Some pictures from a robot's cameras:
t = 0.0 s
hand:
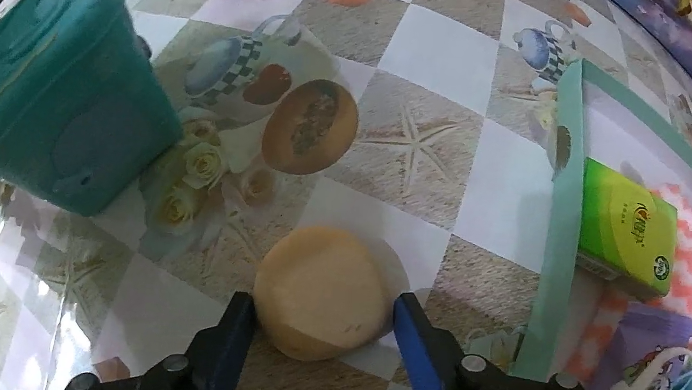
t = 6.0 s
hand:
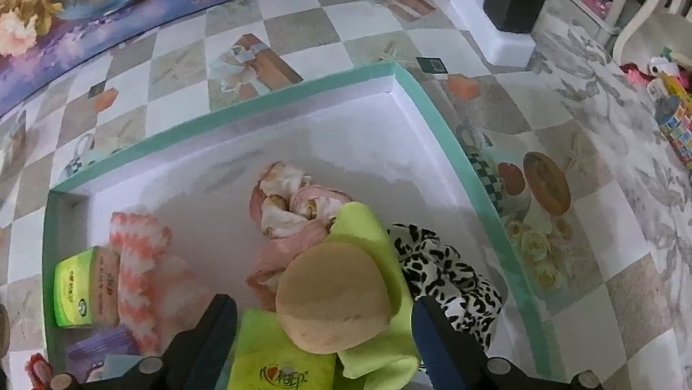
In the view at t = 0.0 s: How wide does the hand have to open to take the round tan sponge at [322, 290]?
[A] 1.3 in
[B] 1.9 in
B
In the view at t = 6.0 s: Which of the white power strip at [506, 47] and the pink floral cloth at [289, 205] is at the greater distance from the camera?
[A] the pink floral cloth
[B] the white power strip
B
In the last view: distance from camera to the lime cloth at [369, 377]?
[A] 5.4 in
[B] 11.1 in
A
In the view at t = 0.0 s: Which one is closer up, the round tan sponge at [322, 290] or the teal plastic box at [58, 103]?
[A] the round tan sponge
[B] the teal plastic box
B
